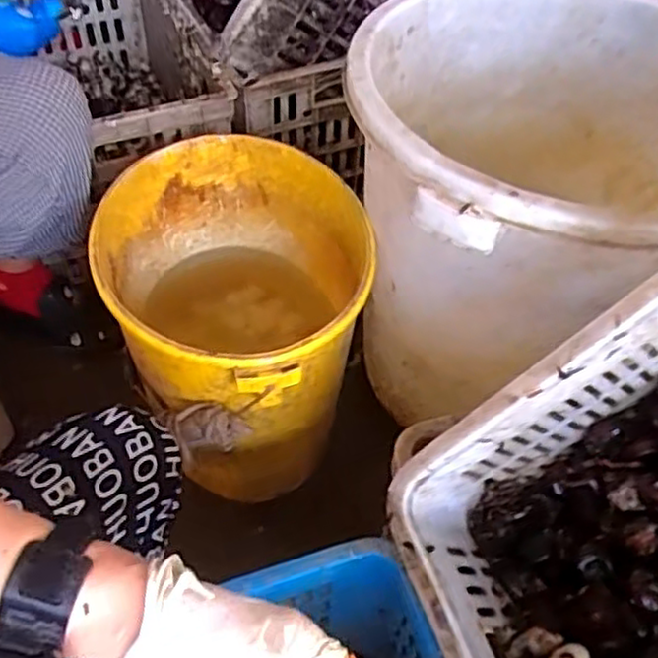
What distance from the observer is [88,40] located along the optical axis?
136.4 cm

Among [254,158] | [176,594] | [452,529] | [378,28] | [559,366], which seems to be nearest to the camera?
[176,594]

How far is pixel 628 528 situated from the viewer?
535mm

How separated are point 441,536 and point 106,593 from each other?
280 millimetres

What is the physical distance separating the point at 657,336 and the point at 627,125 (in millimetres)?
512

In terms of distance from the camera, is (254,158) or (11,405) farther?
(11,405)

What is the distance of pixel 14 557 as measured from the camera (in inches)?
13.96

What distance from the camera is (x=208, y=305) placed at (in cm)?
98.1

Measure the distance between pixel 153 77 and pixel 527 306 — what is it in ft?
3.117

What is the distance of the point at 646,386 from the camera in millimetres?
558

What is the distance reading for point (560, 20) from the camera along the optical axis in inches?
33.89

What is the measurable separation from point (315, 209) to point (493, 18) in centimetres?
31.2

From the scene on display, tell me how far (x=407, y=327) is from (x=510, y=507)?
11.25 inches

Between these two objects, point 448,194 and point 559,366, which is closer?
point 559,366

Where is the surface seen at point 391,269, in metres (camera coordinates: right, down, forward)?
(0.070, -0.067, 0.786)

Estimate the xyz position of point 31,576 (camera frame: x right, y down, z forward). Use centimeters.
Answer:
(-14.8, 12.3, 35.1)

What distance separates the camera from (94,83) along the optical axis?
1.331 metres

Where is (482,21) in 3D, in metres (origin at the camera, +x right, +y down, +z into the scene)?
(0.184, -0.370, 0.846)

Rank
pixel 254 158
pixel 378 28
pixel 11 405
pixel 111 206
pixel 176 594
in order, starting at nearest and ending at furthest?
pixel 176 594, pixel 378 28, pixel 111 206, pixel 254 158, pixel 11 405

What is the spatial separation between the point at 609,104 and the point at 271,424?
59.7cm

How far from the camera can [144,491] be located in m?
0.528

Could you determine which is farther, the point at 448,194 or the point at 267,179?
the point at 267,179

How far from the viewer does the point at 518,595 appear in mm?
561
